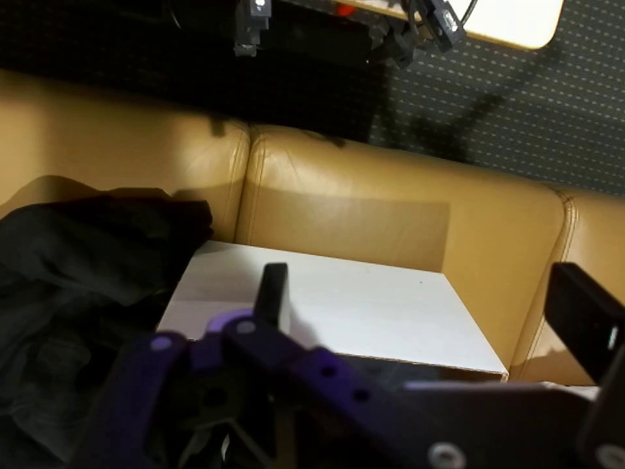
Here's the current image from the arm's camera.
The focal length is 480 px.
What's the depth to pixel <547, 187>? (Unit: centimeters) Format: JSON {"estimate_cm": 93.8}
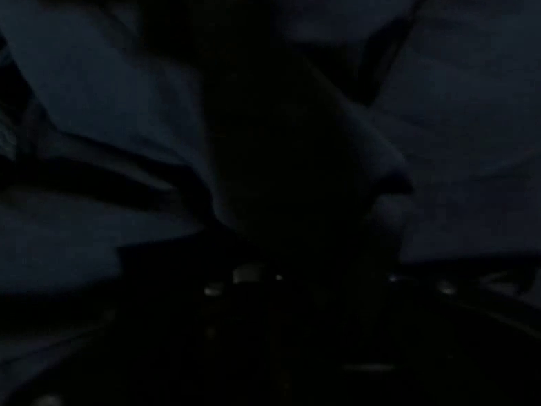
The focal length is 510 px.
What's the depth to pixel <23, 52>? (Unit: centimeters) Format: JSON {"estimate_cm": 15.5}
